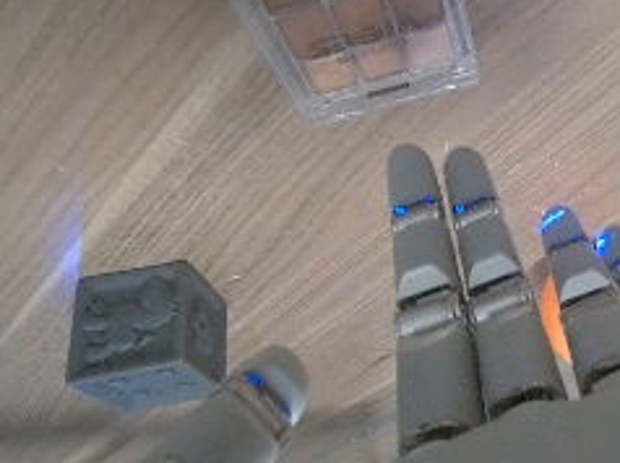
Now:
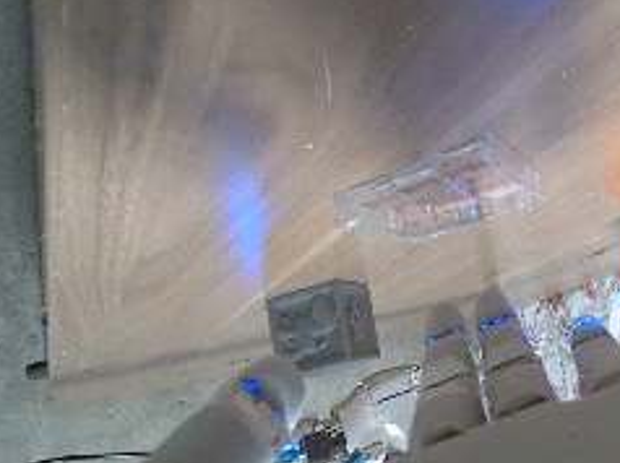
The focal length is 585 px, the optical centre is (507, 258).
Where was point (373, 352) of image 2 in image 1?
[215, 368]
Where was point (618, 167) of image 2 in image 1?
[556, 106]
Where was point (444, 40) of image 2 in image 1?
out of view
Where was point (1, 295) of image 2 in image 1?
out of view
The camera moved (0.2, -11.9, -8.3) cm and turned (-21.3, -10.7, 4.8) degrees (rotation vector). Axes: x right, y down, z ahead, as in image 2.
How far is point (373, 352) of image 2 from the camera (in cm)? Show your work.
Match in image 1: (215, 368)
Lens distortion: small, but non-square pixels can throw off triangulation
Depth ≈ 43.6 cm
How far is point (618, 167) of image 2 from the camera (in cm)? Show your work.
Match in image 1: (556, 106)
Lens distortion: small, but non-square pixels can throw off triangulation
Depth ≈ 30.6 cm
